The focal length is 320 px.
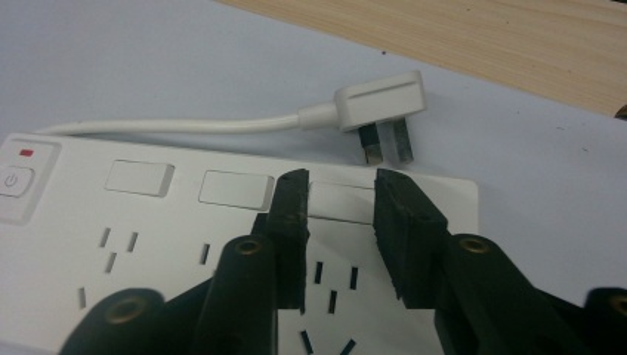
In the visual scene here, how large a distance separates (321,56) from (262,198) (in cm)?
9.4

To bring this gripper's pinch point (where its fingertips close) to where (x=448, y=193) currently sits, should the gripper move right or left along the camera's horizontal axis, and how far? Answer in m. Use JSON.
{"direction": "right", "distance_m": 0.042}

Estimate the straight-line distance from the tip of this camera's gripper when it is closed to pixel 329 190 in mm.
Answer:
11

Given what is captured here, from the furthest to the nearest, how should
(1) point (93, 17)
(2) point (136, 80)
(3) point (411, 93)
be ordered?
1. (1) point (93, 17)
2. (2) point (136, 80)
3. (3) point (411, 93)

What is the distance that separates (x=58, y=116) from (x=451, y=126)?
0.217m

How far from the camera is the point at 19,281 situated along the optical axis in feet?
0.416

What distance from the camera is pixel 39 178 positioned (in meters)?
0.140

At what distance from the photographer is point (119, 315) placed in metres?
0.055

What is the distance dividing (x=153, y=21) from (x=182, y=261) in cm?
16.3

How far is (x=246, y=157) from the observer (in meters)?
0.133

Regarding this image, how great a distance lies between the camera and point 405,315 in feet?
0.348

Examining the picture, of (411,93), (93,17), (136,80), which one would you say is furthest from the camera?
(93,17)

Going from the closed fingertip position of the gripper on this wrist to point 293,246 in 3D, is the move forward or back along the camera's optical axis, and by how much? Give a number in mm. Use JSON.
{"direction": "back", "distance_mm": 41}

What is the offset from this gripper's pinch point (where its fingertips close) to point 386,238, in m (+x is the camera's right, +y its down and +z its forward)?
(0.011, 0.008, -0.025)

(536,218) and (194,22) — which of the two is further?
(194,22)

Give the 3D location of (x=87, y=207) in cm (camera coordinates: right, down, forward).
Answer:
(-9.5, 1.2, 13.4)

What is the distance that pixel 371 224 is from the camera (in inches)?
4.37

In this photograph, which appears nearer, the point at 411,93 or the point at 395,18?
the point at 411,93

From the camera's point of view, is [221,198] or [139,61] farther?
[139,61]

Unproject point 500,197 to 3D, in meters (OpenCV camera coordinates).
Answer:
(0.082, 0.008, 0.138)

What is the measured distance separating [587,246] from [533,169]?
0.036m

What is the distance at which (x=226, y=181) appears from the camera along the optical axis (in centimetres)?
13.0

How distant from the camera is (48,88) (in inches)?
7.61

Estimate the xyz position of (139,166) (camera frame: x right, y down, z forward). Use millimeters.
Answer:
(-74, -5, 137)

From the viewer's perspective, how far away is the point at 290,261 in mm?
72

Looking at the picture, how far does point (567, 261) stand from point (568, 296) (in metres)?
0.014

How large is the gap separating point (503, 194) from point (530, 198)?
0.035 ft
